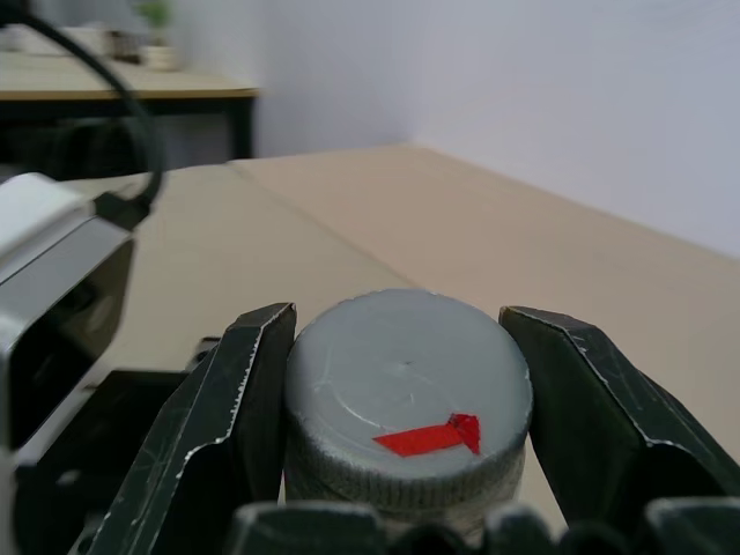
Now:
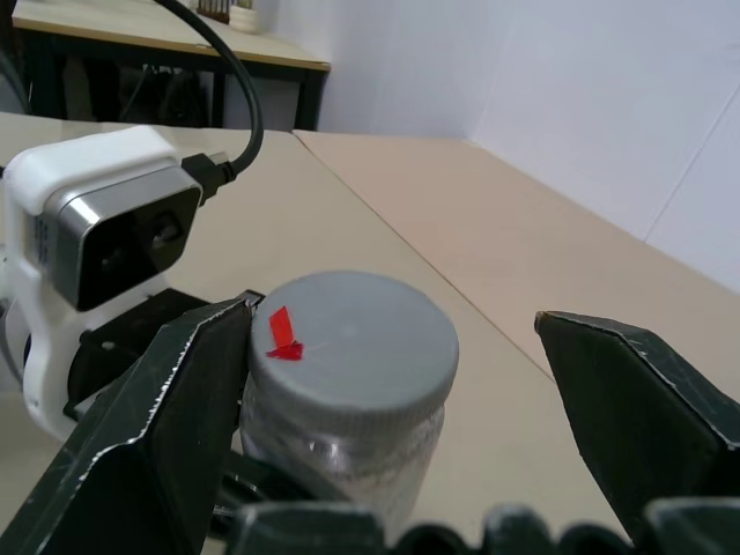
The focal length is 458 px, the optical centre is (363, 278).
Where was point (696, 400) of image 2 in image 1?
on the gripper
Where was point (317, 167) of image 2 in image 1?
[261, 195]
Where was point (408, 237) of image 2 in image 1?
[373, 253]
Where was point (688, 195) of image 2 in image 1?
[641, 161]
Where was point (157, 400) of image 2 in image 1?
on the gripper
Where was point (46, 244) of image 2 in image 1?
moved
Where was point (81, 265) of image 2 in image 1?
moved
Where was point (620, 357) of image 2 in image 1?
on the gripper
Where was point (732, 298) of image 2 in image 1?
[705, 255]
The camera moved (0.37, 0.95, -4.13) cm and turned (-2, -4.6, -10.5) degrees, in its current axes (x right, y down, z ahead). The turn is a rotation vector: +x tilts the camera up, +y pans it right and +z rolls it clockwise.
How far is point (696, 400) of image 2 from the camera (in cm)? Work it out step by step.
Match in image 1: it moves with the camera, so can't triangulate
Depth by eye ≈ 6.2 cm
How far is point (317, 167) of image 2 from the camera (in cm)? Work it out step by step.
Match in image 1: (261, 195)
Lens distortion: small
Corrected for the turn = (261, 195) rotated by (2, 4.6, 10.5) degrees = (316, 166)
Disparity in x = 316 − 317 = -1 px, too small to triangulate
Depth by eye ≈ 62.6 cm
